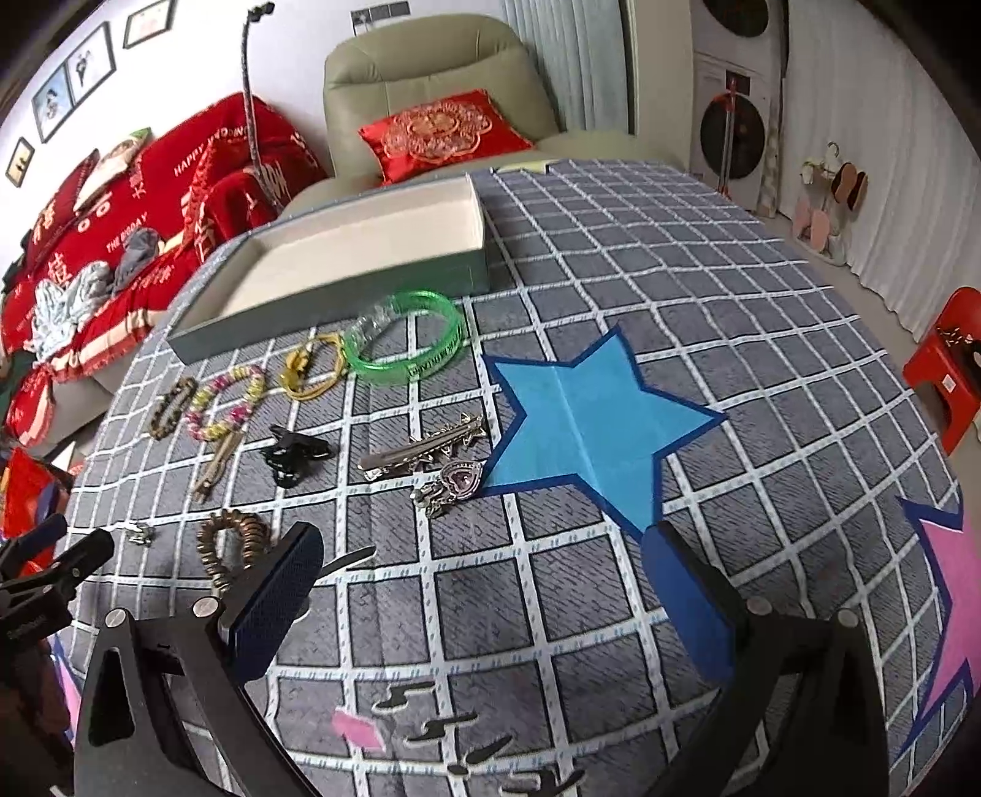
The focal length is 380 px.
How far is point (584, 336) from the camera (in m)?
0.216
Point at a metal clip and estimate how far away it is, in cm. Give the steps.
Location: (444, 441)
Endpoints: (364, 474), (483, 423)
Apparent span = √((483 − 364)² + (474 − 423)²) = 129 px
True span ≈ 6.3 cm
Distance = focal length × true span / apparent span = 380 × 6.3 / 129 = 18.6 cm
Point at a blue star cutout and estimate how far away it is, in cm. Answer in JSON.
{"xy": [590, 427], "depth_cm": 17.7}
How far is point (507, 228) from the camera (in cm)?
31.9
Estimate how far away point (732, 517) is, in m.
0.137
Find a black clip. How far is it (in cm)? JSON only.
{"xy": [294, 449], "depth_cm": 17.7}
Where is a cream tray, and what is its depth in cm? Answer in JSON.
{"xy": [318, 266], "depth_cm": 32.2}
